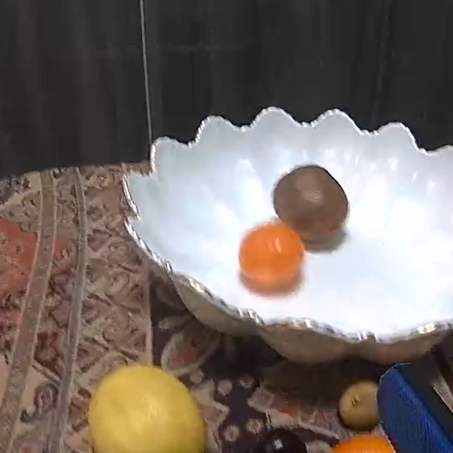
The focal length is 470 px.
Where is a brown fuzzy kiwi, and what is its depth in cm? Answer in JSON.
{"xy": [311, 193], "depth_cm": 33.6}
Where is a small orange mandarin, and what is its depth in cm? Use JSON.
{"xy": [271, 255], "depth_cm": 30.2}
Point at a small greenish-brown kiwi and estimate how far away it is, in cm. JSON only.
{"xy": [359, 403], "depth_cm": 22.0}
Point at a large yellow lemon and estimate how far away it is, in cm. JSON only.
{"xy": [147, 425], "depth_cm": 18.6}
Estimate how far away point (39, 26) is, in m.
0.689
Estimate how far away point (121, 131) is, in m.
0.813
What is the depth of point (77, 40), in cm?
71.4
